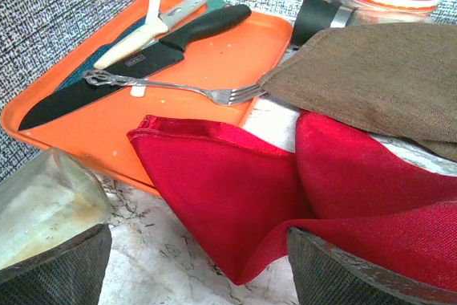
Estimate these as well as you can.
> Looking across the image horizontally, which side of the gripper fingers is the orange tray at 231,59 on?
right
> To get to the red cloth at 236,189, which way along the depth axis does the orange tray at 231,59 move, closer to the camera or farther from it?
closer
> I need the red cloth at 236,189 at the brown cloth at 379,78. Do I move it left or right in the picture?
right
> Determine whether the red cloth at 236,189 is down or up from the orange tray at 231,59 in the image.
down
